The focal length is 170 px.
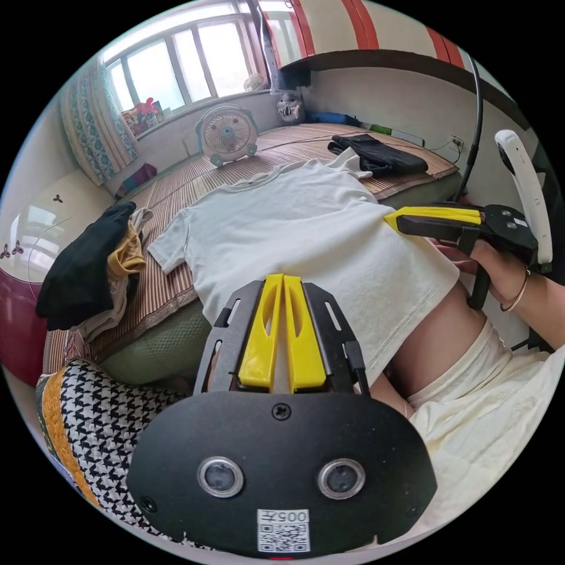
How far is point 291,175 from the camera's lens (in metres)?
0.484

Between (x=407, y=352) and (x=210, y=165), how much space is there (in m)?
1.128

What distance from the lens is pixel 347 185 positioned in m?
0.396

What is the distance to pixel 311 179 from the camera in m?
0.452

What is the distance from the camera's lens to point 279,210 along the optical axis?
1.271ft

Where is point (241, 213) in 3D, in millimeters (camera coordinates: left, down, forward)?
(113, -191, 401)

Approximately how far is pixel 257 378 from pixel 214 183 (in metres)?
0.712

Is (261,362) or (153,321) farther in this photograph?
(153,321)

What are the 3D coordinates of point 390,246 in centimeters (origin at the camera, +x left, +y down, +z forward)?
(-14.9, -5.7, 20.2)

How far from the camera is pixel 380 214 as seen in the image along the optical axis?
213mm

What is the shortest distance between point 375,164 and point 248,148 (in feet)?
1.970

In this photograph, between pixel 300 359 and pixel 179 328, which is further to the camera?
pixel 179 328

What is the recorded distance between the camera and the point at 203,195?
497mm

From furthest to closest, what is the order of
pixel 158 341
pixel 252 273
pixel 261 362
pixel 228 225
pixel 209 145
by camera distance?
pixel 209 145, pixel 228 225, pixel 158 341, pixel 252 273, pixel 261 362

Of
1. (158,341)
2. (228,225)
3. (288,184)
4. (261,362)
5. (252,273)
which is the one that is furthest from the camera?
(288,184)

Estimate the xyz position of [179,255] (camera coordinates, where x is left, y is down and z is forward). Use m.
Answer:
(0.246, -0.072, 0.338)

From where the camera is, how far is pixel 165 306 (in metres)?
0.292

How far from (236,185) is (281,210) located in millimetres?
219

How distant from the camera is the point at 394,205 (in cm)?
37.3

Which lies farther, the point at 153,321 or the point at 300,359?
the point at 153,321

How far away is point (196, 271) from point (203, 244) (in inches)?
3.26

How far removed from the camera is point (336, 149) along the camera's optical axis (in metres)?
0.536

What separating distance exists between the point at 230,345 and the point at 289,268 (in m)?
0.140
